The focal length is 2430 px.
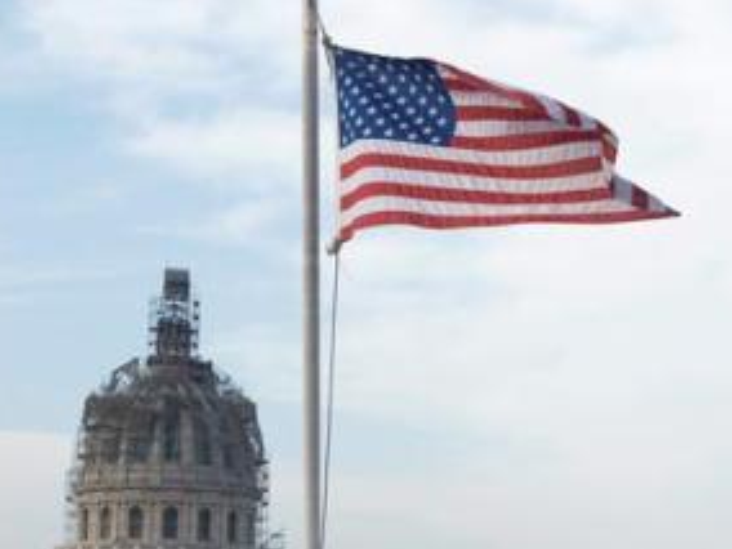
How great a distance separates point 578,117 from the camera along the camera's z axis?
1918 cm

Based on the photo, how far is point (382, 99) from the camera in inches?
753

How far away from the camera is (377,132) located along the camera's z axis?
1902cm

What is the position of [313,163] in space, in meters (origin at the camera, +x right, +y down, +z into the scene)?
(-0.40, -0.83, 18.46)

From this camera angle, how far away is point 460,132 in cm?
1911

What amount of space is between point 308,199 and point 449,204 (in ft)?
4.46

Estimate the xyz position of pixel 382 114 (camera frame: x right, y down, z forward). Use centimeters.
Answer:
(13, -125, 1910)

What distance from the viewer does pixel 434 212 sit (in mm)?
19098

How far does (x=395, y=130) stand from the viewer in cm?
1907

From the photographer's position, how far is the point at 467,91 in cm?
1920

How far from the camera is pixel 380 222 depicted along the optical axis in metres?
18.9

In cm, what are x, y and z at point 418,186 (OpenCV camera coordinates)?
(41, -68, 1901)

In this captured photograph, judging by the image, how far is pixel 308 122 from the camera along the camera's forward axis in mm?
18524

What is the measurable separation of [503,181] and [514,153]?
0.78 ft
